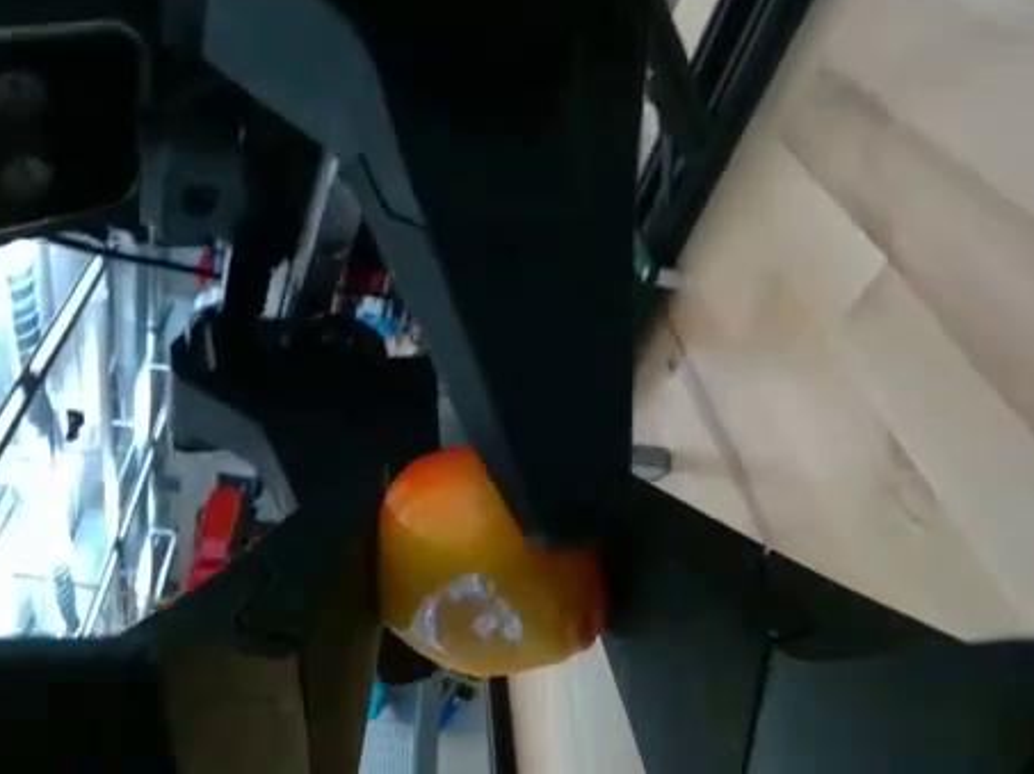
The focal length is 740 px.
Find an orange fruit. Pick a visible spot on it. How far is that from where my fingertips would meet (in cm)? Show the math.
Where the fingertips would meet: pixel (487, 498), depth: about 11.0 cm
Orange fruit: pixel (491, 601), depth: about 8.6 cm
Ahead = object depth - fingertip depth = 8.6 - 11.0 = -2.4 cm
Right of the fingertips: about -0.2 cm
Down from the fingertips: about 0.8 cm
Distance = sqrt(ahead^2 + right^2 + down^2) = sqrt((-2.4)^2 + (-0.2)^2 + 0.8^2) = 2.5 cm
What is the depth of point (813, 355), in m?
0.357
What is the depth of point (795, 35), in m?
0.414
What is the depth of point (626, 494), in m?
0.088
